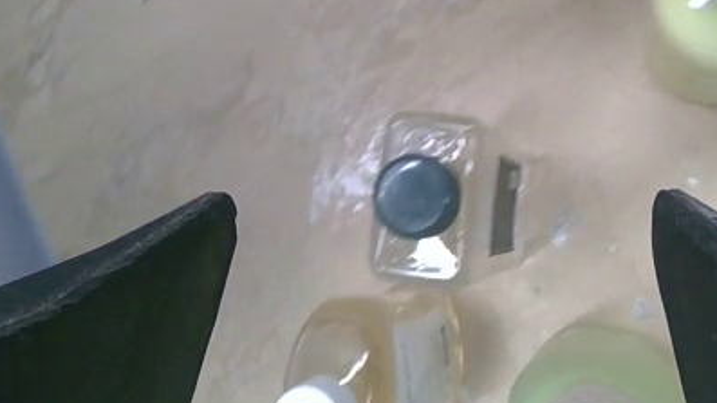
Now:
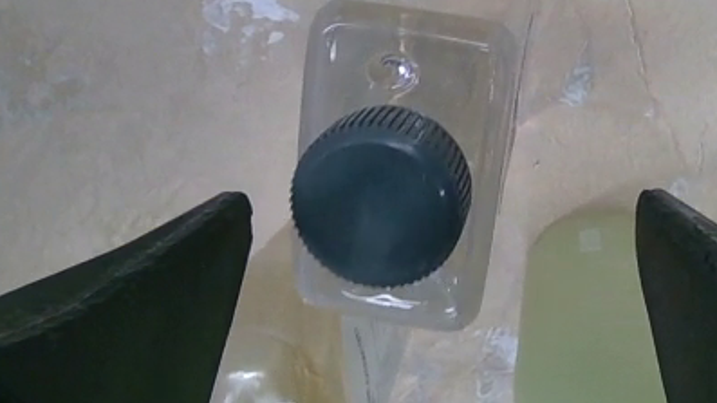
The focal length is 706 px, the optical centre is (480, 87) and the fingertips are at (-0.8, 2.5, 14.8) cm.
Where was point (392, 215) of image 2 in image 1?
[423, 195]
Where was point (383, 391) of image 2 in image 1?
[422, 400]
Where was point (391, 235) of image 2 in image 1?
[422, 204]
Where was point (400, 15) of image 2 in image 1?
[429, 115]
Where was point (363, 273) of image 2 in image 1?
[410, 226]
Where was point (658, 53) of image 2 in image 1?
[614, 205]
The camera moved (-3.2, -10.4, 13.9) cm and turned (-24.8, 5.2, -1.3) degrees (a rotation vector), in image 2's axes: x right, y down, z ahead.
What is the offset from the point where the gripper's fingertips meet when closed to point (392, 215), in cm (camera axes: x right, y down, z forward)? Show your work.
Match in image 1: (423, 195)
Lens distortion: small
Without the rotation = (423, 195) rotated by (24.8, -5.2, 1.3) degrees = (355, -120)
Parallax in y = -120 - 215 = -335 px
Pixels from centre = -120 - 87 = -207 px
Depth = (focal length · move down - pixels from centre · move ahead) / parallax = (706 · (-10.4) - (-207) · 13.9) / (-335) = (-7342.4 - (-2877.3)) / (-335) = -4465.1 / (-335) = 13.3 cm
Right of the camera = (x - centre x) · depth / focal length = (392 - 480) · 13.3 / 706 = -1.7 cm
Down from the camera = (y - centre y) · depth / focal length = (215 - 87) · 13.3 / 706 = 2.4 cm
From the fingertips = (right, down, depth) - fingertips = (-1.7, 2.4, 13.3) - (-0.8, 2.5, 14.8) = (-0.9, -0.1, -1.5) cm
Would the fingertips close on that exact spot? maybe
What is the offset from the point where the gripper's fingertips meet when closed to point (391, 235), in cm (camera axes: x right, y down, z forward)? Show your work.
Match in image 1: (422, 204)
Lens distortion: small
Without the rotation = (422, 204) rotated by (24.8, -5.2, 1.3) degrees = (354, -110)
Parallax in y = -110 - 235 = -345 px
Pixels from centre = -110 - 87 = -197 px
Depth = (focal length · move down - pixels from centre · move ahead) / parallax = (706 · (-10.4) - (-197) · 13.9) / (-345) = (-7342.4 - (-2738.3)) / (-345) = -4604.1 / (-345) = 13.3 cm
Right of the camera = (x - centre x) · depth / focal length = (391 - 480) · 13.3 / 706 = -1.7 cm
Down from the camera = (y - centre y) · depth / focal length = (235 - 87) · 13.3 / 706 = 2.8 cm
From the fingertips = (right, down, depth) - fingertips = (-1.7, 2.8, 13.3) - (-0.8, 2.5, 14.8) = (-0.9, 0.3, -1.5) cm
Would the fingertips close on that exact spot? yes
